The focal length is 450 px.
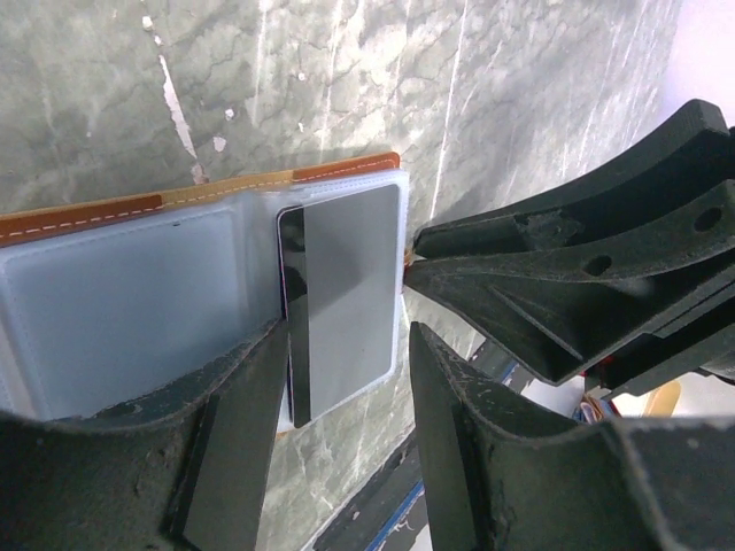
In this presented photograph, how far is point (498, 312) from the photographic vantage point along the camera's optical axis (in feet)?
0.627

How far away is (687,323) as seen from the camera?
0.144 m

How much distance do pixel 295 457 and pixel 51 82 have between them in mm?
161

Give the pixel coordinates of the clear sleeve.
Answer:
[388,192]

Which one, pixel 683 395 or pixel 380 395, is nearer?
pixel 380 395

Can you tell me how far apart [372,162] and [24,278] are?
0.118 meters

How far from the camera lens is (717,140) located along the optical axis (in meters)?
0.146

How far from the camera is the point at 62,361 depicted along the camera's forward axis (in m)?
0.106

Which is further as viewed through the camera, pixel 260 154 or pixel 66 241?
pixel 260 154

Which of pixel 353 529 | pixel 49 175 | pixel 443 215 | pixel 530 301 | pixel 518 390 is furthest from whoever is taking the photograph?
pixel 518 390

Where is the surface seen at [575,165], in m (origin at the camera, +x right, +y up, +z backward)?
(0.173, 0.093, -0.369)

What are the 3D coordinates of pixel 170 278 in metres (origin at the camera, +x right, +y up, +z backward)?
(-0.051, 0.000, -0.118)

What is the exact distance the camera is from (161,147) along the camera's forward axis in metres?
0.114

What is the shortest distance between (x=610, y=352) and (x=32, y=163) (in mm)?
183

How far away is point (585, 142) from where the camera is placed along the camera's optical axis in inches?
14.58

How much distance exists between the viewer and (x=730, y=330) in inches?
5.52

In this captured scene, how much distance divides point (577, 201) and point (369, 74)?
0.093 metres

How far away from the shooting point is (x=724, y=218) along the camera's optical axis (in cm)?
12.2
